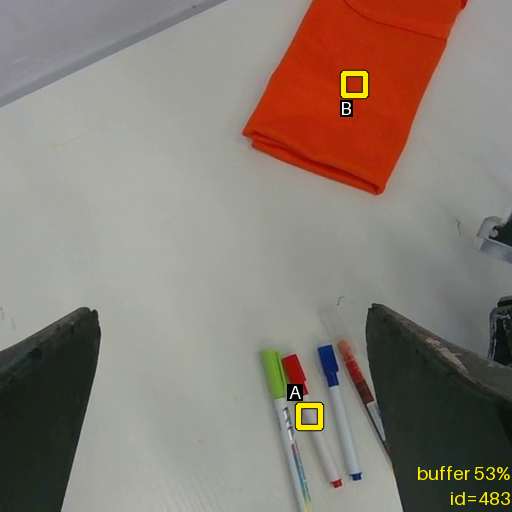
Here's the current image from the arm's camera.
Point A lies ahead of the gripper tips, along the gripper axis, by 5.4 centimetres.
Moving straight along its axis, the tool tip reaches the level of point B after 36.3 centimetres.
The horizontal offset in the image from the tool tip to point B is 12.6 centimetres to the right.
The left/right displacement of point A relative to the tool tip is 6.0 centimetres to the right.
